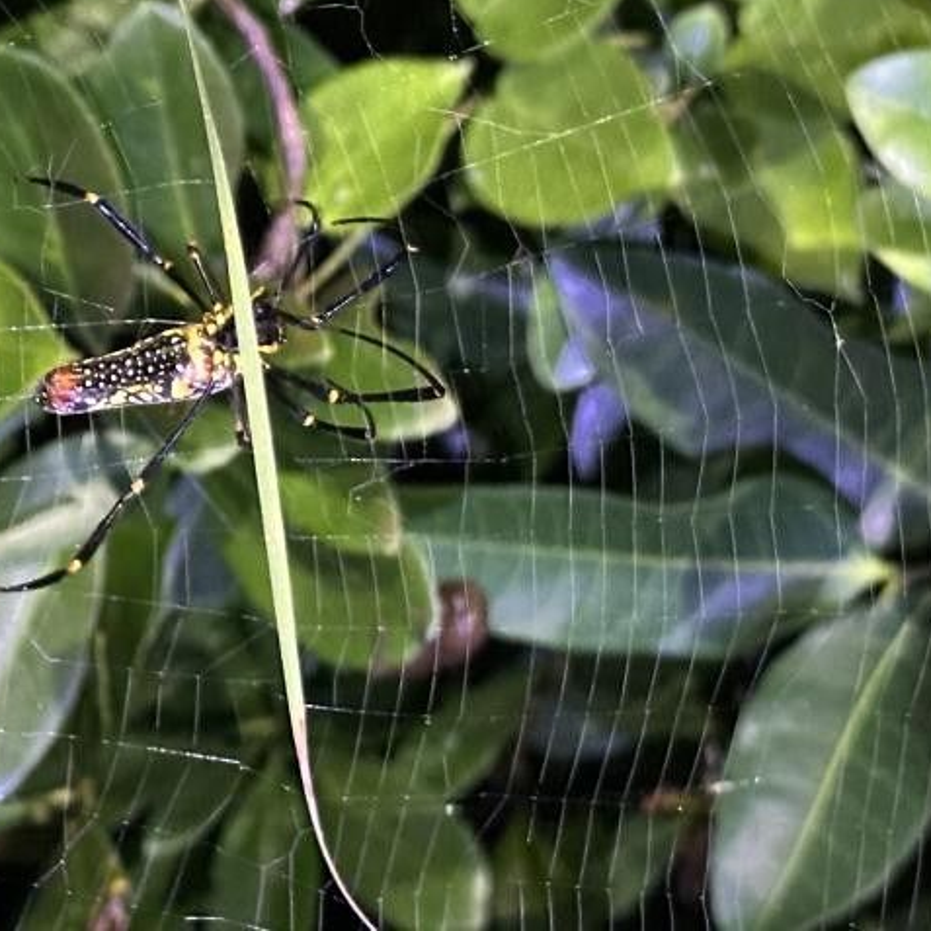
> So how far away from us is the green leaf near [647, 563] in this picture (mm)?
Approx. 396 millimeters.
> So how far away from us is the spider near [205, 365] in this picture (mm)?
Approx. 389 millimeters.
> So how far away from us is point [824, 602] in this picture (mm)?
Approx. 405 millimeters.
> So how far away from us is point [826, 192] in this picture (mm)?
Approx. 397 millimeters.
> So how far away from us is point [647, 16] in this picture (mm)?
Approx. 397 millimeters.
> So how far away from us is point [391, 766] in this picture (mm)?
Approx. 409 millimeters.
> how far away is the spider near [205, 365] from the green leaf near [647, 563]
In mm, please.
Approx. 104 millimeters.
